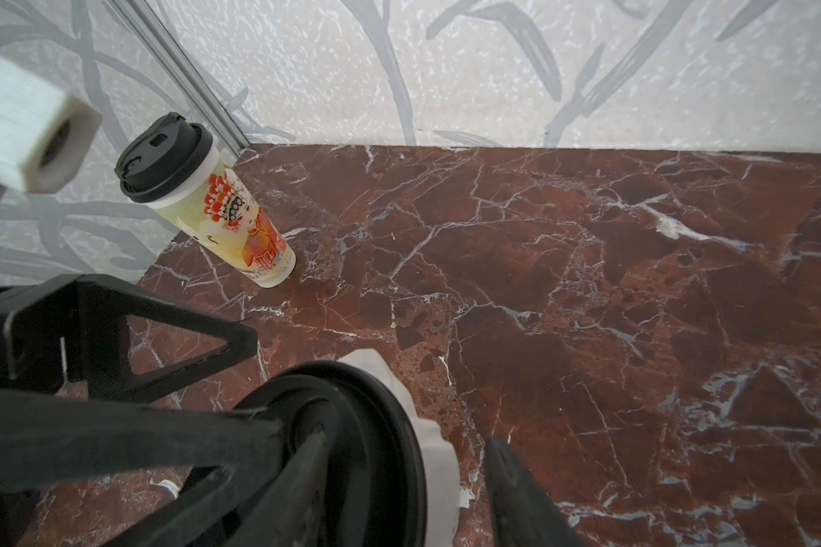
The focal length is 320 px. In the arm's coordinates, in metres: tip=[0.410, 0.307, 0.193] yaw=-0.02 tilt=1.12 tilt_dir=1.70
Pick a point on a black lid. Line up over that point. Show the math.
Black lid: at (168, 151)
Where the gripper would land: (421, 457)
Offset right in the image ≈ -0.207 m
Offset up in the image ≈ 0.215 m
Image right, in the arm's axes = (cos(yaw), sin(yaw)) = (cos(-0.02), sin(-0.02)) = (1.000, -0.020)
Image up, in the arm's axes = (-sin(yaw), cos(yaw)) = (0.020, 1.000)
Move = offset right · image right + offset up · image up = -0.207 · (1.000, -0.020) + 0.215 · (0.020, 1.000) = (-0.203, 0.219) m
Goal = tip + move = (0.410, 0.307) + (-0.203, 0.219) = (0.207, 0.526) m
Distance to move = √((-0.203)² + 0.219²) = 0.299 m
Lined up already (within 0.02 m)? 0.299 ≥ 0.02, so no
